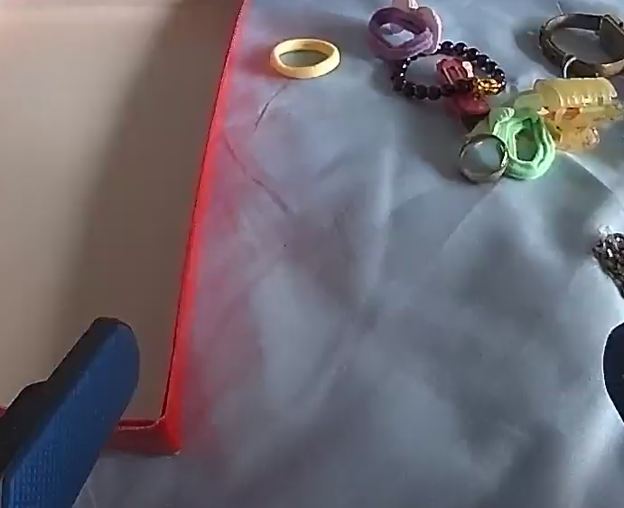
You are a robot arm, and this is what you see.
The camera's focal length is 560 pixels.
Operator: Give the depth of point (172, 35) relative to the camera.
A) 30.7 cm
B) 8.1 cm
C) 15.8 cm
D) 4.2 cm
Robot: A)
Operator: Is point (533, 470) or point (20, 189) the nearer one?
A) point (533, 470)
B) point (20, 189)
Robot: A)
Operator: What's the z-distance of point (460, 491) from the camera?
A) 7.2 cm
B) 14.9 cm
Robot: B)
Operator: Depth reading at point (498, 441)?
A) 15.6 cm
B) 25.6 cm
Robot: A)
